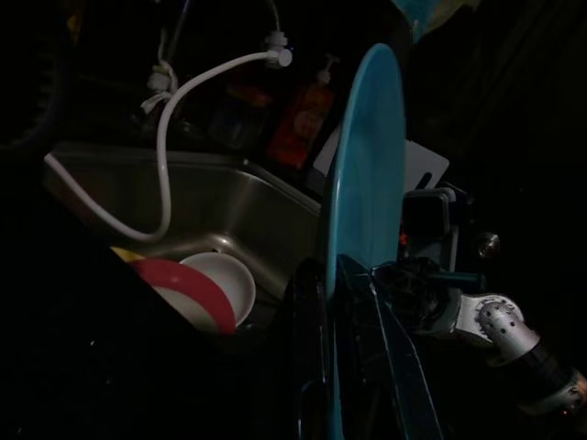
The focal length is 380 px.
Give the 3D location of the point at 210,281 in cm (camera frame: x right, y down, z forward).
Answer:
(-14.7, 10.6, 61.8)

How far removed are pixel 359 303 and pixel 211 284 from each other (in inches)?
22.39

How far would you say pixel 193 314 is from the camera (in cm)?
55.5

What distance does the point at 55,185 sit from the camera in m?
0.453

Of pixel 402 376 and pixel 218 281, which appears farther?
pixel 218 281

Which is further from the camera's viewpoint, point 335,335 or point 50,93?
point 50,93

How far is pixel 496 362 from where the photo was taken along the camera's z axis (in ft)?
1.137

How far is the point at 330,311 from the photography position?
8.5cm

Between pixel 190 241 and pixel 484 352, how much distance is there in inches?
22.06

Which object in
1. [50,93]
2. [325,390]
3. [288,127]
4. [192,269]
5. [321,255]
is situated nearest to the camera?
[325,390]

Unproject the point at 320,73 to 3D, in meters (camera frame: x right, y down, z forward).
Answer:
(0.047, -0.316, 0.814)

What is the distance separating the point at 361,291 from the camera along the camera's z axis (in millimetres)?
81

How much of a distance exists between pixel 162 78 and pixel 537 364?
1.993 feet

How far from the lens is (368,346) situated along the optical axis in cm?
6.9

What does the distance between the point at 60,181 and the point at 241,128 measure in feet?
1.329

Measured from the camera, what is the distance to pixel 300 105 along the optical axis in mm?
848

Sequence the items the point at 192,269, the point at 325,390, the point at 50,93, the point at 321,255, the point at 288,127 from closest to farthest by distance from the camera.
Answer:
the point at 325,390, the point at 321,255, the point at 50,93, the point at 192,269, the point at 288,127

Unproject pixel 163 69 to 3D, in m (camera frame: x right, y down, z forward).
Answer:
(-0.212, -0.234, 0.580)

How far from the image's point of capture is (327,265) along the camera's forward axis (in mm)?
94

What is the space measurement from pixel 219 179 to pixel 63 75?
448mm

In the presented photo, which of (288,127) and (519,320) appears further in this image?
(288,127)

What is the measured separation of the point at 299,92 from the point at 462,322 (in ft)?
2.153

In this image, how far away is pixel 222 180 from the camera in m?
0.749
